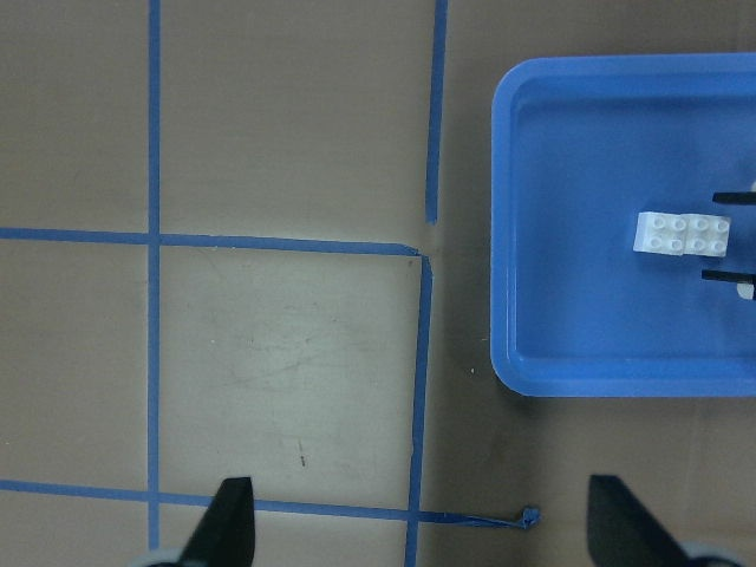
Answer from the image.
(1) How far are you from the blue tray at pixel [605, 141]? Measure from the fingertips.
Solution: Approximately 38.1 centimeters
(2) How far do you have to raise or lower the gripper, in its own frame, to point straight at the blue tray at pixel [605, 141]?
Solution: Up by 14.3 centimeters
